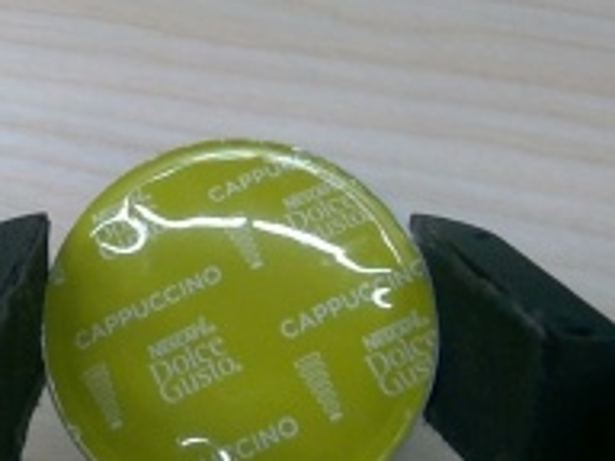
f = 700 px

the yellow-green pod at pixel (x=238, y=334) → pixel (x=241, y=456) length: 14 millimeters
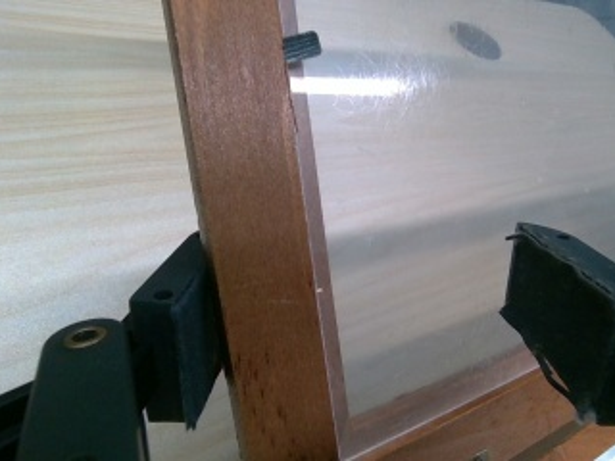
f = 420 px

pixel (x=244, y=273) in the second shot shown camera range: 70 millimeters
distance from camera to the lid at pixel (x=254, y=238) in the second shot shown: 70 millimeters
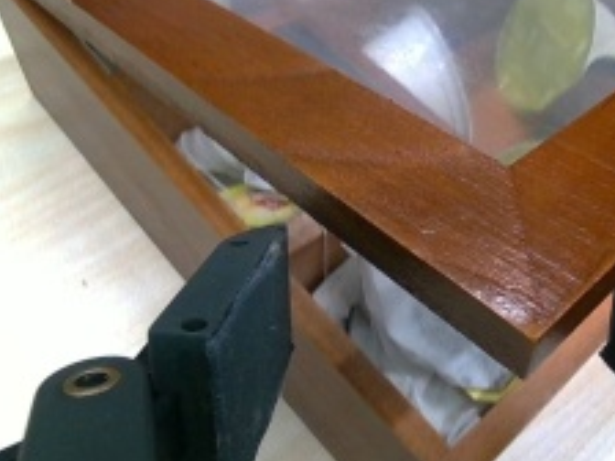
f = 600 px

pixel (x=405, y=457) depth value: 117 millimeters
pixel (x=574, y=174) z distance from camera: 83 millimeters
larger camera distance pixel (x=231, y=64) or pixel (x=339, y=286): pixel (x=339, y=286)
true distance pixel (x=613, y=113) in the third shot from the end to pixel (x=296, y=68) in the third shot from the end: 71 millimeters
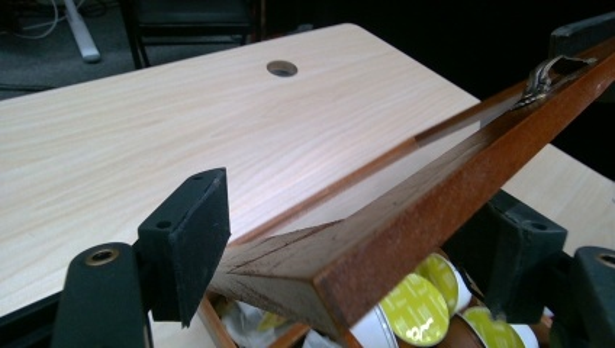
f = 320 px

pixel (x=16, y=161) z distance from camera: 308 millimeters
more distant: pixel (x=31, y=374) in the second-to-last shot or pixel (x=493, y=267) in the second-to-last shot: pixel (x=31, y=374) in the second-to-last shot
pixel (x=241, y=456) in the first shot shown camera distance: 83 millimeters
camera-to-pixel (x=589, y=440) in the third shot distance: 163 millimeters
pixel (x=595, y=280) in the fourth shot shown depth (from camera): 53 millimeters
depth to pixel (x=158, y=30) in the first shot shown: 169 millimeters
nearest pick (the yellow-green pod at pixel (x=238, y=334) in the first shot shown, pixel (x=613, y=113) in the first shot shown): the yellow-green pod at pixel (x=238, y=334) in the first shot shown
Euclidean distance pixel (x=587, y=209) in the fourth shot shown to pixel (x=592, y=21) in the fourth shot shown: 287 millimeters
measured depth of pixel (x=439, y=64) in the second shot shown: 298 millimeters
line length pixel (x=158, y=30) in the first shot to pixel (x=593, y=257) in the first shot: 110 millimeters
